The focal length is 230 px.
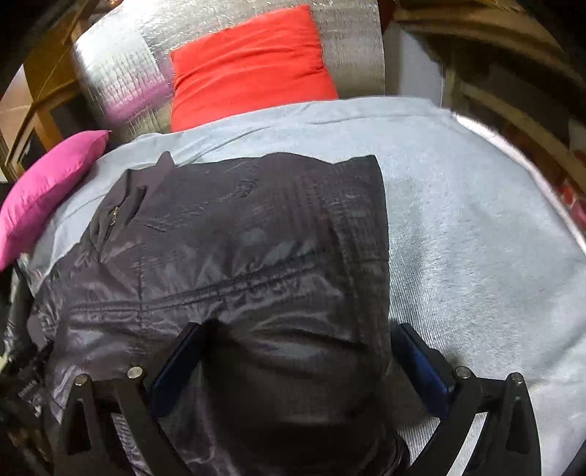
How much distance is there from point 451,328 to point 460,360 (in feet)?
0.06

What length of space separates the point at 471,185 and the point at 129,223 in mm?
332

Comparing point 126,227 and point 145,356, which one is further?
point 126,227

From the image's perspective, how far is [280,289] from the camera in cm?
10.2

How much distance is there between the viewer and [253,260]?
110 mm

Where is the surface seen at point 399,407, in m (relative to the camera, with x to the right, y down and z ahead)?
(0.048, 0.070, 0.080)

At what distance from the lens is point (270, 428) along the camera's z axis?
7.5cm

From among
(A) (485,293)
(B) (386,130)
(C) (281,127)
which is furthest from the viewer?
(C) (281,127)

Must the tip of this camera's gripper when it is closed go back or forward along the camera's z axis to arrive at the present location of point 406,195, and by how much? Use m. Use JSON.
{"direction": "forward", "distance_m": 0.021}

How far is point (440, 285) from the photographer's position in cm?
10.6

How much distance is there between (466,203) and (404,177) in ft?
0.19

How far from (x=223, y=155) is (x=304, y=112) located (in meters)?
0.15

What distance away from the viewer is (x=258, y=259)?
0.11m

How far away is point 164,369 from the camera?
0.218ft

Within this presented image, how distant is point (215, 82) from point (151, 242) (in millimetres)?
437

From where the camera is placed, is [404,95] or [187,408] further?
[404,95]

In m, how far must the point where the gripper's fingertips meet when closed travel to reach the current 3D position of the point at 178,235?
0.10

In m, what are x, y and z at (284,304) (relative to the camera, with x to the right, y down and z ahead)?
(-0.006, 0.021, 0.100)

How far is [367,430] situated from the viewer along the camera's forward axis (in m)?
0.07

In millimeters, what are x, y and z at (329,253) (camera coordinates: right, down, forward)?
(15, -2, 102)

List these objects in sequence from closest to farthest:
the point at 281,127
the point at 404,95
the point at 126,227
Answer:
1. the point at 126,227
2. the point at 281,127
3. the point at 404,95

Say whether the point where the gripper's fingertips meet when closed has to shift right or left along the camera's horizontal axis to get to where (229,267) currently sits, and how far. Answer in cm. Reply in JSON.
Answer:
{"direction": "left", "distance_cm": 3.5}

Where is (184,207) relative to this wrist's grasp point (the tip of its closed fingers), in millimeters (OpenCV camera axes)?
(-91, -77, 32)

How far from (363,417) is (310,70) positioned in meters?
0.54

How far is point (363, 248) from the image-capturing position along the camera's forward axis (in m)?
0.10

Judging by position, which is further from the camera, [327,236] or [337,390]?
[327,236]

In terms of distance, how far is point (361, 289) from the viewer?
0.313 ft
